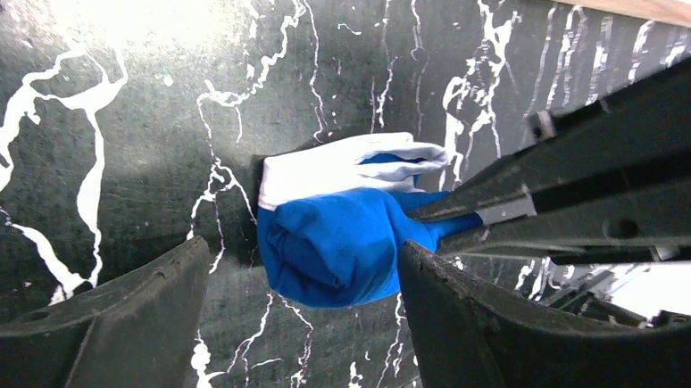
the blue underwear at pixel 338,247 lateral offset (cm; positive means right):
+1.3
